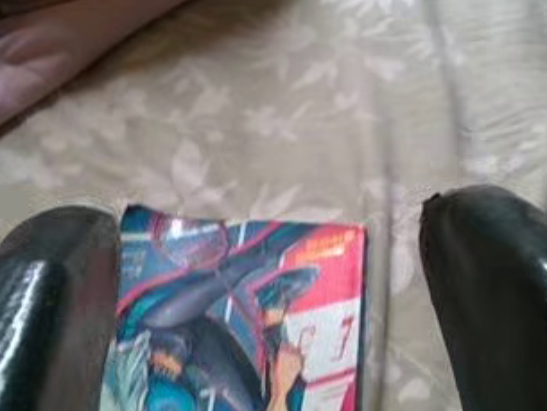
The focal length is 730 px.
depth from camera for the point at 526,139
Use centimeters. 50.3 cm
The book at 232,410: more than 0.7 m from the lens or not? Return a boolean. False
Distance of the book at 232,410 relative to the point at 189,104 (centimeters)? 25.4 cm
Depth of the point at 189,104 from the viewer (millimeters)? 538 mm
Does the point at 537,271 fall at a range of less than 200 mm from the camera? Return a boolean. True
